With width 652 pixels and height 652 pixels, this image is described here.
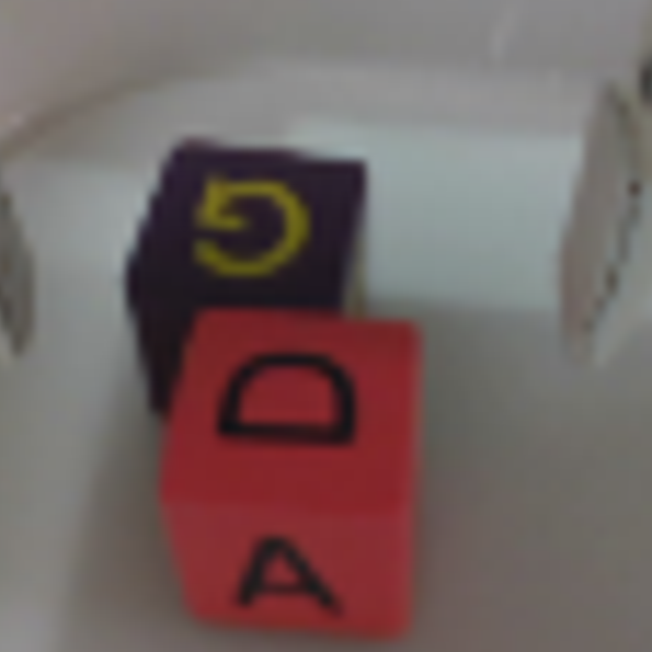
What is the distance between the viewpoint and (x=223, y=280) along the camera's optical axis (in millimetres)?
185

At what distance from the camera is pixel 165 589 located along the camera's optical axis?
0.634 ft

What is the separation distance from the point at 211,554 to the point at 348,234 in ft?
0.178

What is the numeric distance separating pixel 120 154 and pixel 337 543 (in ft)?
0.392

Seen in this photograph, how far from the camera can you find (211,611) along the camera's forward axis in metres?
0.185

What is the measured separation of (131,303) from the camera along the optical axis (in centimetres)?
18.7

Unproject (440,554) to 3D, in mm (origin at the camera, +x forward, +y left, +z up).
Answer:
(195, -18, -37)

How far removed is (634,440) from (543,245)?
0.047 m

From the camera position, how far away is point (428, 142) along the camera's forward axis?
0.842ft

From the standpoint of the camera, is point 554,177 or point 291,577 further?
point 554,177

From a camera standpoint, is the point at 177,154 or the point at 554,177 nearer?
the point at 177,154

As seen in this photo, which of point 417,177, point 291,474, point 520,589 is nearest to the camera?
point 291,474

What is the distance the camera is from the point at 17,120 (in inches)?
10.09

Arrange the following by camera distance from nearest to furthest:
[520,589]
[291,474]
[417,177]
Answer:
[291,474]
[520,589]
[417,177]

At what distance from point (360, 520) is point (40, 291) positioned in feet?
0.323

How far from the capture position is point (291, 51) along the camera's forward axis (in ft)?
0.879

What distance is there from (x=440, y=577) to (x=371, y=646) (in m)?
0.016

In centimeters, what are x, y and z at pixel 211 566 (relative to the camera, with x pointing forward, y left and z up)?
(17.3, 1.6, -3.4)

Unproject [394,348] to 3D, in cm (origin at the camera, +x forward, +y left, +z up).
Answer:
(17.5, -1.0, -0.3)

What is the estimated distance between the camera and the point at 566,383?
21.7cm

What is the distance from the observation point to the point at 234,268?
7.33 inches

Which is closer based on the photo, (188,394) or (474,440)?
(188,394)
